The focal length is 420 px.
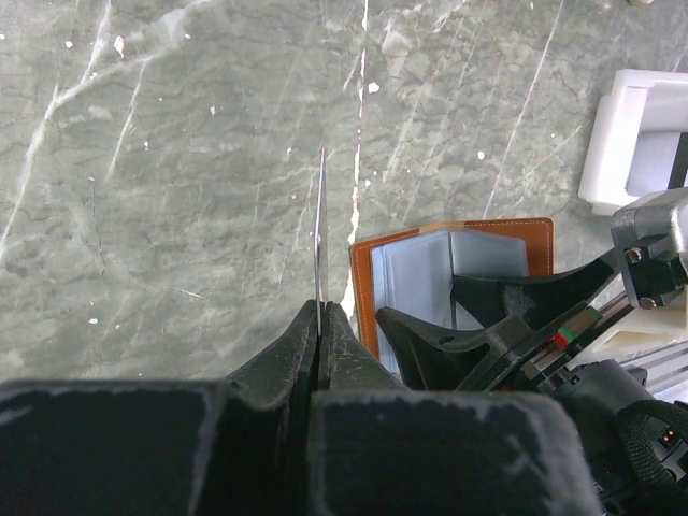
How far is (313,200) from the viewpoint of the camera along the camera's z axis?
25.7 cm

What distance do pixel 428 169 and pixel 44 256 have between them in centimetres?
23.6

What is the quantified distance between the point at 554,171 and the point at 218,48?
1.020ft

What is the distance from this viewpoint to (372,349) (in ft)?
0.946

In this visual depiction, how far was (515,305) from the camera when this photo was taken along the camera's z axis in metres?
0.271

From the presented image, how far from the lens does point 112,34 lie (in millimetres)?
189

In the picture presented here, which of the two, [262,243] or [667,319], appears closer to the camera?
[667,319]

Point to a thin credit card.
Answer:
(320, 231)

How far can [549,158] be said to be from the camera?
1.245ft

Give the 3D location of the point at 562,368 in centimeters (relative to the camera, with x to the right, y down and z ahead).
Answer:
(9.6, 4.7, 18.2)

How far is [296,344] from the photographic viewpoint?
10.5 cm

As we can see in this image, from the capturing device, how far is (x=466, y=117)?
316 mm

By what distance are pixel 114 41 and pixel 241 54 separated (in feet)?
0.197

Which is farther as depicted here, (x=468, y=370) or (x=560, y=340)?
(x=468, y=370)

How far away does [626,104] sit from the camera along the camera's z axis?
368 mm

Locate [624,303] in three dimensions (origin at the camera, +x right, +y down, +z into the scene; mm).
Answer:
(127, 19, 188)

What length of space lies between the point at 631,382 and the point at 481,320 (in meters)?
0.113

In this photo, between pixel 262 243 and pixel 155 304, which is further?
pixel 262 243
